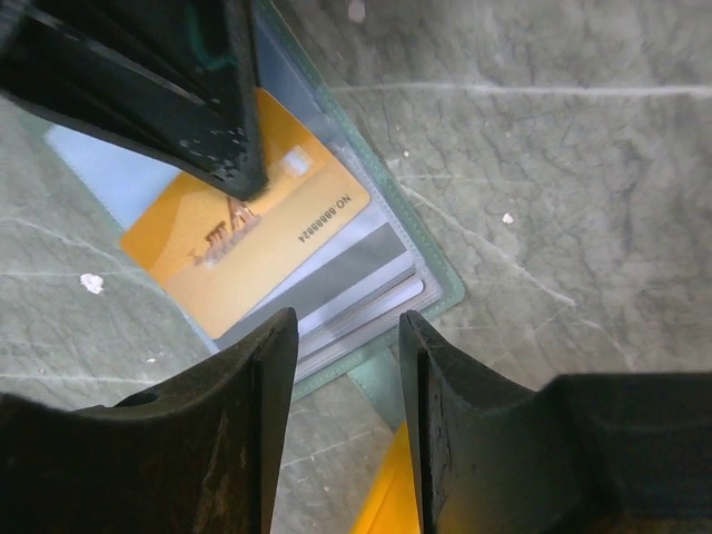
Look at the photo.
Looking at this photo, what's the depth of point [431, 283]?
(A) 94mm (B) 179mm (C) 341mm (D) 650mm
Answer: (B) 179mm
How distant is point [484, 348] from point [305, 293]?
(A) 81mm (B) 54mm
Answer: (A) 81mm
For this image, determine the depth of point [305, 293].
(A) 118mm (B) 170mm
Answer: (B) 170mm
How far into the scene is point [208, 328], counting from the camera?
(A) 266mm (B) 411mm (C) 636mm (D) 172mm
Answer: (D) 172mm
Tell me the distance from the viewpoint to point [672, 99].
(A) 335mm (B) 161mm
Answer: (B) 161mm
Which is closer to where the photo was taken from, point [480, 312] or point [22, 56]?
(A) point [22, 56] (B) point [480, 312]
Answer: (A) point [22, 56]
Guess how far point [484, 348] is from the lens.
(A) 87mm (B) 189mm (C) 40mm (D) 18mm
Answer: (B) 189mm
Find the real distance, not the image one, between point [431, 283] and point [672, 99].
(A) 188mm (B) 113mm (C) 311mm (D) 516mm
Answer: (B) 113mm
